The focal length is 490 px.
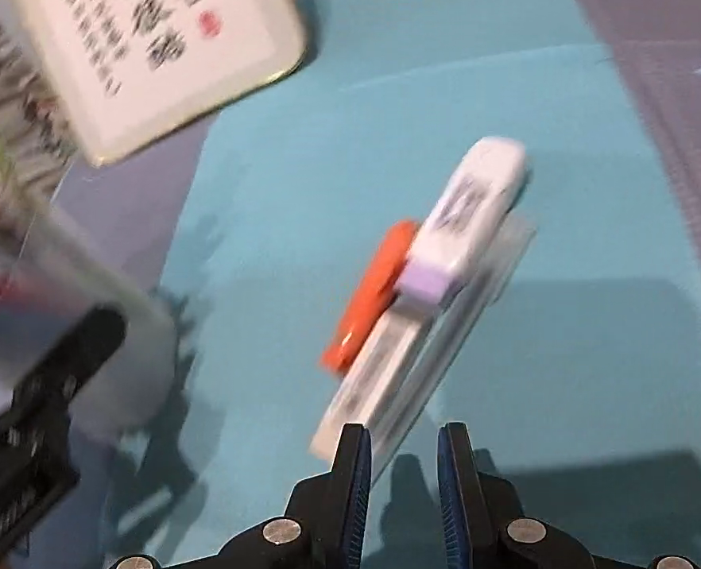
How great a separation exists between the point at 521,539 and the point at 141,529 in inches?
6.61

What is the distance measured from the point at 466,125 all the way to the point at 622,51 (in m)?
0.112

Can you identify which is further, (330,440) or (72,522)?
(72,522)

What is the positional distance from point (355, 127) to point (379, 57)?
72mm

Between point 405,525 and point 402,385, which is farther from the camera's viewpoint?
point 402,385

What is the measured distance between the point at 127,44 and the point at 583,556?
1.255 ft

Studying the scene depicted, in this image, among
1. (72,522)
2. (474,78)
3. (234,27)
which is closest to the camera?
(72,522)

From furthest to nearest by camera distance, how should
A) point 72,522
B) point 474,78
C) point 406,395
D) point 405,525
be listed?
1. point 474,78
2. point 72,522
3. point 406,395
4. point 405,525

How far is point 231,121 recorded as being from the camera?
12.31 inches

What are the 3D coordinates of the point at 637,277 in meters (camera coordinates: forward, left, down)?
(0.161, -0.107, -0.004)

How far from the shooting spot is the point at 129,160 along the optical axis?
1.121ft

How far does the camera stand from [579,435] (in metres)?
0.140

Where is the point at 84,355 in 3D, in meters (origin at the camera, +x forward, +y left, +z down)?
(0.154, 0.095, 0.024)

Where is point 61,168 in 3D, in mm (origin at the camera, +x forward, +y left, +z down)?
(1044, 723, -291)

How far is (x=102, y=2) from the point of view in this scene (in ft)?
0.933

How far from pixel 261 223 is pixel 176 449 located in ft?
0.384

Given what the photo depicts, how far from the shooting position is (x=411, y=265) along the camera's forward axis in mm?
185

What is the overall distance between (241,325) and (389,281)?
0.072 m

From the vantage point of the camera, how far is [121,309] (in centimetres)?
19.2

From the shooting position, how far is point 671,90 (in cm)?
20.2

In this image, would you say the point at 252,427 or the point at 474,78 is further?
the point at 474,78

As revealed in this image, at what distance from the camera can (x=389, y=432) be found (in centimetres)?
16.1

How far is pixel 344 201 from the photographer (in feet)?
0.763
